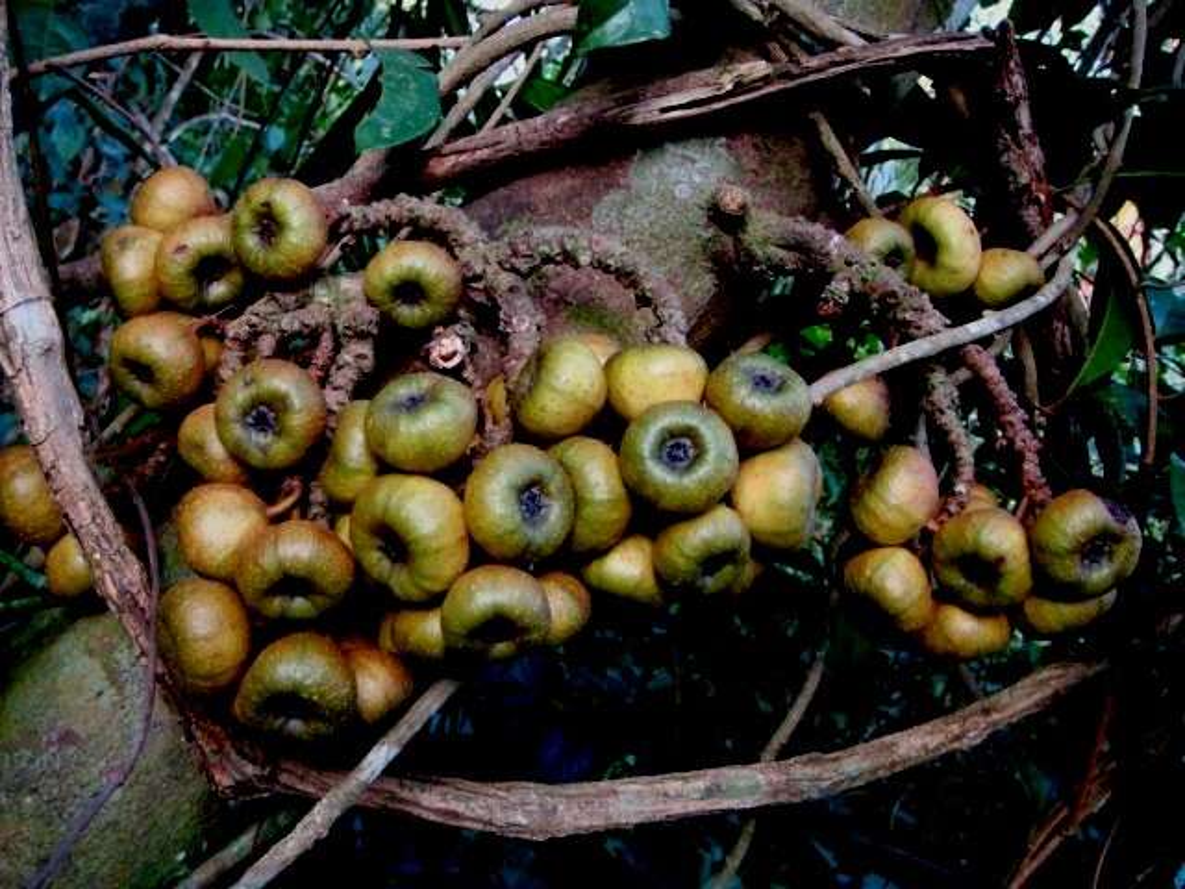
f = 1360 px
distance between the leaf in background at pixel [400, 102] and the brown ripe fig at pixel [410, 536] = 16.7 cm
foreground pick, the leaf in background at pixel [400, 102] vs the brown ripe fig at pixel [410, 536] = the brown ripe fig
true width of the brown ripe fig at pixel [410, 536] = 4.2 cm
